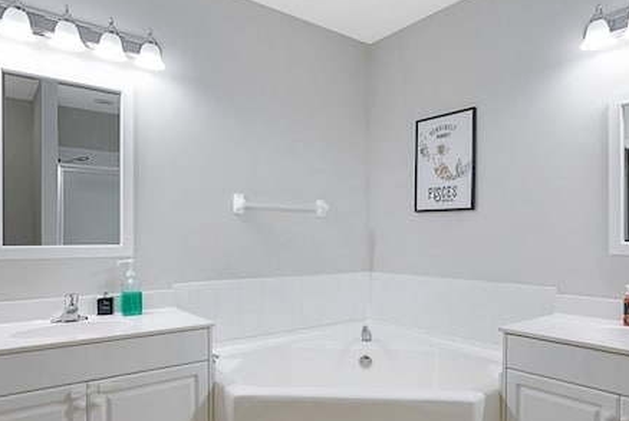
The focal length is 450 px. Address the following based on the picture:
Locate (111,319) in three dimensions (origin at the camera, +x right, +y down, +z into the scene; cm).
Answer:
(-92, 51, 215)

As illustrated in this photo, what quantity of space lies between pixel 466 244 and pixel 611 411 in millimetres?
1224

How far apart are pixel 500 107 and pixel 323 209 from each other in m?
1.23

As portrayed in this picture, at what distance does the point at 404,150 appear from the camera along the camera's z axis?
302cm

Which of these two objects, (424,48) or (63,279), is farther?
(424,48)

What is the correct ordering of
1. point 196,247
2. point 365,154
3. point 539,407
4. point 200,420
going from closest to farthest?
point 539,407, point 200,420, point 196,247, point 365,154

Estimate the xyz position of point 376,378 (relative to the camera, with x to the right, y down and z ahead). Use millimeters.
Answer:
(377, 1007, 2613)

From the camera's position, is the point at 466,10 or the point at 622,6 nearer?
the point at 622,6

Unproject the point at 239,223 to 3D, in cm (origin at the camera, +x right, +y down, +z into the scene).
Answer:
(-43, 8, 271)

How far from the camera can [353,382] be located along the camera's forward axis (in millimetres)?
2652

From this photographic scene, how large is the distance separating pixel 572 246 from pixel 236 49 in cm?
214

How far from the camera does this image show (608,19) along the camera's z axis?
6.38 ft

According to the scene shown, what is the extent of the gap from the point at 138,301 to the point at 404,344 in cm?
149

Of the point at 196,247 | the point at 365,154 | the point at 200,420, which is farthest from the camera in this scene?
the point at 365,154

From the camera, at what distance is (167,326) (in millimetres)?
1991

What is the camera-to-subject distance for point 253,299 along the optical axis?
2706 mm

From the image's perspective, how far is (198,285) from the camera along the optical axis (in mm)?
2526

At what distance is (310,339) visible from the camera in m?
2.75

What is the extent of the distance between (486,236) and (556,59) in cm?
97

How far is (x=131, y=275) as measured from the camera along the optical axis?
2.27 m

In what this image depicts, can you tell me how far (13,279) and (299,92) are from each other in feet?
6.07

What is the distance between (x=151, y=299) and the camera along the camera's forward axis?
2368 mm

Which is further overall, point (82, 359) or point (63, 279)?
point (63, 279)
